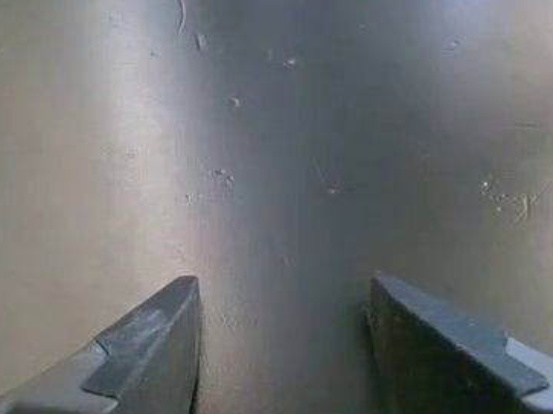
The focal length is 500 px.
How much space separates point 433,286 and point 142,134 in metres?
0.084

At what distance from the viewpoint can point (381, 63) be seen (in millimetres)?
152

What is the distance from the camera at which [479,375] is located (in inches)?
2.65

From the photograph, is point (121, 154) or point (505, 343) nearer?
point (505, 343)

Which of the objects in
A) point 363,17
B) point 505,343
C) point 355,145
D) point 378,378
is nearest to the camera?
point 505,343

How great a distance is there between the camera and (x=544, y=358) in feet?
0.232

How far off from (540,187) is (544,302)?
3.2 centimetres

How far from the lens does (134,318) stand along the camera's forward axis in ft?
0.263

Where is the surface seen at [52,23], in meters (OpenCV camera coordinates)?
(-0.069, -0.057, 0.148)

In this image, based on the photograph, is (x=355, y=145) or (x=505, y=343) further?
(x=355, y=145)

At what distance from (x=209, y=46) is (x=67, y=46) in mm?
42

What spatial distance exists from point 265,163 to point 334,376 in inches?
2.21

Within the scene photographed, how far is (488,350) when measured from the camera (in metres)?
0.072

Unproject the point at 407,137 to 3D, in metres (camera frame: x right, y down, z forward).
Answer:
(0.036, -0.019, 0.140)

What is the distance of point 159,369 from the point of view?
7.1cm

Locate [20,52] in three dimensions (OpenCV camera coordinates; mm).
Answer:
(-76, -46, 141)

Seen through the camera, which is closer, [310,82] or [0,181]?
[0,181]

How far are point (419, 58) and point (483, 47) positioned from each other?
2.2 cm

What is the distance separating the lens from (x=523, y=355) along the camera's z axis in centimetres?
7.1

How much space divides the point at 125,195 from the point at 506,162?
103mm

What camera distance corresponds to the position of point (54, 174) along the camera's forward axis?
0.406 feet

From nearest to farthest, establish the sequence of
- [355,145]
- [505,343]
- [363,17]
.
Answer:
[505,343]
[355,145]
[363,17]

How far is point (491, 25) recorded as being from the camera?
16.5 centimetres
